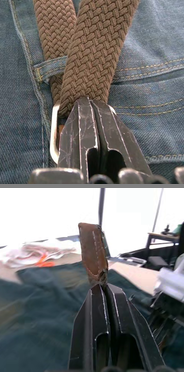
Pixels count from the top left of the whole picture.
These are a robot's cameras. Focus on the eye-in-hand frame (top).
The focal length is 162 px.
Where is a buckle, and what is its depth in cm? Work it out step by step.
Location: (54, 131)
Edges: (53, 161), (55, 103)
Size in the image = √((55 − 53)² + (161 − 103)²) = 58 px
Actual size ≈ 3.3 cm
Distance = focal length × actual size / size in the image = 162 × 3.3 / 58 = 9.2 cm
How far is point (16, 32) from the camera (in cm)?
13.2
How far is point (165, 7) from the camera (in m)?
0.170
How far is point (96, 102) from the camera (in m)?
0.091
